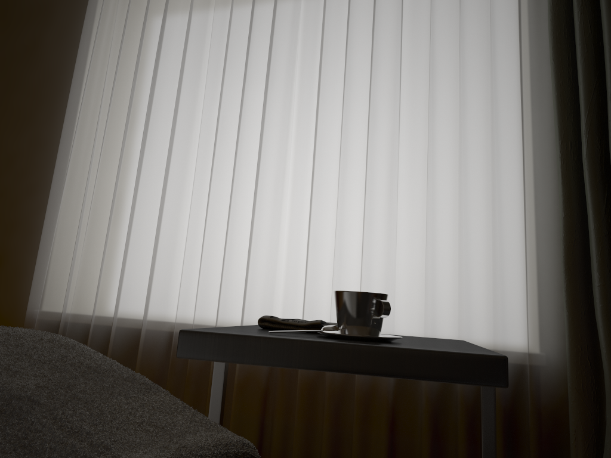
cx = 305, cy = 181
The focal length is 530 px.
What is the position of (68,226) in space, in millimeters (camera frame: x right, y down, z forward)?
(-1062, 200, 2360)

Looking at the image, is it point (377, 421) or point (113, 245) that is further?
point (113, 245)

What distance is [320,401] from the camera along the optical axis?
184 cm

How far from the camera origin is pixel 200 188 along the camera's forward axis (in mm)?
2186

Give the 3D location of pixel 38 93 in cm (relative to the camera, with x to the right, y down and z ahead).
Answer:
(-139, -46, 274)

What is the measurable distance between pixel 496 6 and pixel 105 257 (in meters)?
1.85

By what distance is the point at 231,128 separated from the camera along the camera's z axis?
7.29ft

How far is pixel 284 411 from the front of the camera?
1862 mm

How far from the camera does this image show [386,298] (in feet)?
3.01

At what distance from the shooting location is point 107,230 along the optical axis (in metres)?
2.25

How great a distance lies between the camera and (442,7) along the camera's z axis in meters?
2.06

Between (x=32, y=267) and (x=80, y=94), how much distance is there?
85cm

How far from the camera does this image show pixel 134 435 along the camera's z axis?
0.50m

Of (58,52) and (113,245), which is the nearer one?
(113,245)

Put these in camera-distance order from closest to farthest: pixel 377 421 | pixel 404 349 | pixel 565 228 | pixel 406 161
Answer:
pixel 404 349 → pixel 565 228 → pixel 377 421 → pixel 406 161

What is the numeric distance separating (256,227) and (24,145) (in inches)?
56.8

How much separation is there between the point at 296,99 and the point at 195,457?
178cm

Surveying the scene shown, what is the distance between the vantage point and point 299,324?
1.03 meters

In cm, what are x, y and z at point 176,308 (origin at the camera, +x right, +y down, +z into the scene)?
(-52, 51, 212)

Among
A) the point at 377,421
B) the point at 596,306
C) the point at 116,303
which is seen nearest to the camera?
the point at 596,306

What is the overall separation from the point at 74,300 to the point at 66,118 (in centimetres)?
88

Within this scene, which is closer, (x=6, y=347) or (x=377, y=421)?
(x=6, y=347)

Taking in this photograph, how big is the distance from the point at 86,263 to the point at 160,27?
3.74 ft
